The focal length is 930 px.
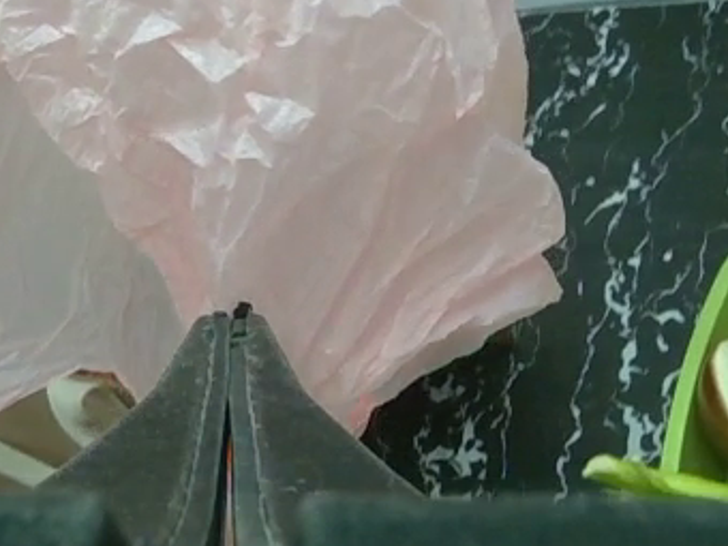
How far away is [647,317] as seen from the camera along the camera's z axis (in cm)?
62.3

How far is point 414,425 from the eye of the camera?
639mm

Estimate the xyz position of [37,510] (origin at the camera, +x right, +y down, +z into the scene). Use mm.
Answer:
(-12, 9, 33)

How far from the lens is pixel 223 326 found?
0.138m

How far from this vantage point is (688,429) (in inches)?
19.13

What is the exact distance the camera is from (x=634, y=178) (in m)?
0.695

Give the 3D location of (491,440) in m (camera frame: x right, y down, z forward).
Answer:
(0.078, 0.105, 0.611)

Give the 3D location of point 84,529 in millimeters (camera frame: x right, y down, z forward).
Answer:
(-11, 10, 35)

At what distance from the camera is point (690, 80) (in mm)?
732

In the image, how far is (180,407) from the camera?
10.1 cm

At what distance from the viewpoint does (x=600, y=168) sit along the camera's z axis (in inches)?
28.06

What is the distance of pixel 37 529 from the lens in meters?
0.033
